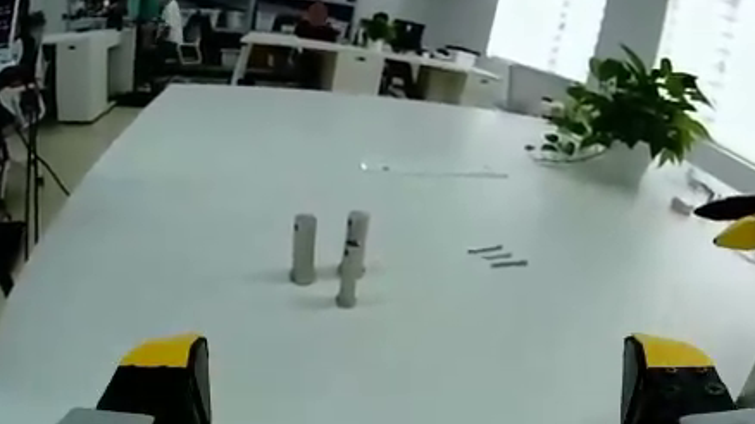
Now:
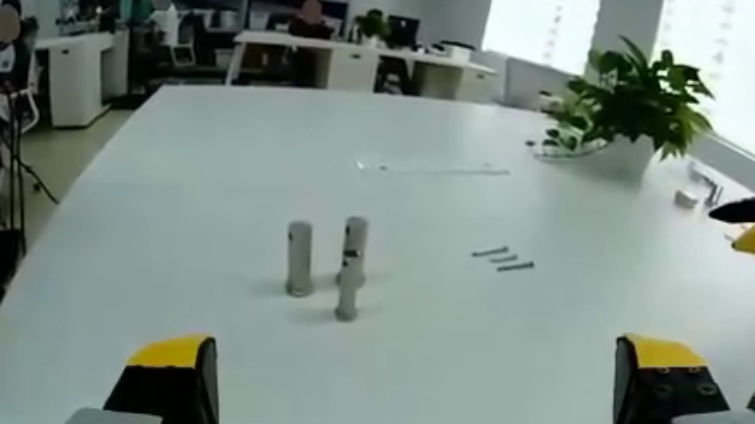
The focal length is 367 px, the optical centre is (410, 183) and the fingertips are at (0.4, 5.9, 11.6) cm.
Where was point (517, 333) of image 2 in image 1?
[511, 326]
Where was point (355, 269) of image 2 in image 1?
[355, 260]
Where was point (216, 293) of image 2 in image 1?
[220, 285]
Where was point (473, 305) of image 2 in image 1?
[468, 299]
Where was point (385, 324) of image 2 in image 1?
[386, 317]
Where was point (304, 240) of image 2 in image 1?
[309, 231]
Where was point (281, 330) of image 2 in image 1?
[284, 318]
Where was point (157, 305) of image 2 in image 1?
[164, 295]
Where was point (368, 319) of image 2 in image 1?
[368, 309]
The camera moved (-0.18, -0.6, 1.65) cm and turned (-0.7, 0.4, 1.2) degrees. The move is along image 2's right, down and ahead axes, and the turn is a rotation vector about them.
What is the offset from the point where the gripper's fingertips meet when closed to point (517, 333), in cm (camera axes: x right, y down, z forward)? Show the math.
Same point in image 1: (511, 326)
Lens distortion: significant, but it mostly cancels in the depth
With the camera's turn undone = (511, 326) rotated by (0.7, -0.4, -1.2) degrees = (511, 318)
Parallax in y = 318 − 333 = -15 px
Pixels from centre = 318 − 183 = 135 px
Depth = (focal length × move down − pixels from centre × move ahead) ÷ parallax = (367 × (-0.6) − 135 × 1.65) ÷ (-15) = (-220.2 − 222.75) ÷ (-15) = -442.95 ÷ (-15) = 29.5 cm
Right of the camera ≈ 9.5 cm
Down from the camera ≈ 13.3 cm
From the fingertips = (right, down, depth) − fingertips = (9.5, 13.3, 29.5) − (0.4, 5.9, 11.6) = (9.1, 7.4, 17.9) cm
Between the fingers? no
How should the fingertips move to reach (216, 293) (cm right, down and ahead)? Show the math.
Same point in image 1: (220, 285)
Lens distortion: too large to triangulate
Estimated depth ≈ 27.3 cm
Right of the camera ≈ -16.7 cm
Down from the camera ≈ 9.5 cm
From the fingertips = (right, down, depth) − fingertips = (-16.7, 9.5, 27.3) − (0.4, 5.9, 11.6) = (-17.1, 3.6, 15.7) cm
Between the fingers? no
